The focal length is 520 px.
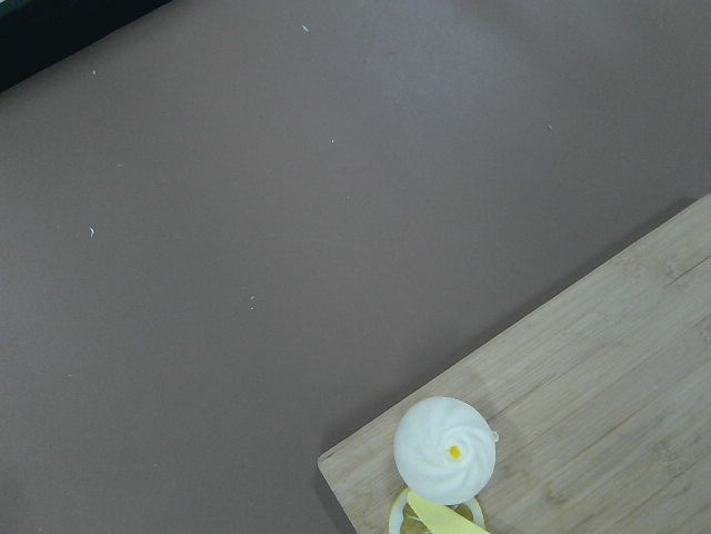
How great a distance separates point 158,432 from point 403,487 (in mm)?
160

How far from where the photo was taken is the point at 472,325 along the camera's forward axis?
0.35 metres

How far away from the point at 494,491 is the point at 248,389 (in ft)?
0.55

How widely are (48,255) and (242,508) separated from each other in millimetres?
215

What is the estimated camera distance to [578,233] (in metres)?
0.37

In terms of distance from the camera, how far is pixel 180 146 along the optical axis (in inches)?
14.72

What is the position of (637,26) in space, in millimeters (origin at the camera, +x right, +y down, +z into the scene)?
(220, -191, 402)

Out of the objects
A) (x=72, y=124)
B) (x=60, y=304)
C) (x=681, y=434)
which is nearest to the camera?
(x=681, y=434)

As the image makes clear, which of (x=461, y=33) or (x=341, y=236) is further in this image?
(x=461, y=33)

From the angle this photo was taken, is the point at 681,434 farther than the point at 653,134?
No

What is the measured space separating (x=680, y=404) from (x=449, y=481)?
0.17m

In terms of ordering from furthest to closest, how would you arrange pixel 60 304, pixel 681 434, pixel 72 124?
pixel 72 124, pixel 60 304, pixel 681 434

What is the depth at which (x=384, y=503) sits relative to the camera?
31.2cm

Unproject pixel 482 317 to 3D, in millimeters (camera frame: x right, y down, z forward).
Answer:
(86, 32, 352)

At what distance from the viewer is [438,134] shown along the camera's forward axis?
0.38 m

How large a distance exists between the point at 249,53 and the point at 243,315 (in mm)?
198

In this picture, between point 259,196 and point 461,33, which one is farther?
point 461,33

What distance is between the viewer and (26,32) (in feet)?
1.16

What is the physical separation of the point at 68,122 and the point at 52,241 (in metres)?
0.09

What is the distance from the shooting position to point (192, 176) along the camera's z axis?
36.9 cm

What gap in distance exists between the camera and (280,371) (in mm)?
342

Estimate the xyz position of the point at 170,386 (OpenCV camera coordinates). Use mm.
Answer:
(-122, 76, 339)

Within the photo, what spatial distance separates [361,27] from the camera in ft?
1.30
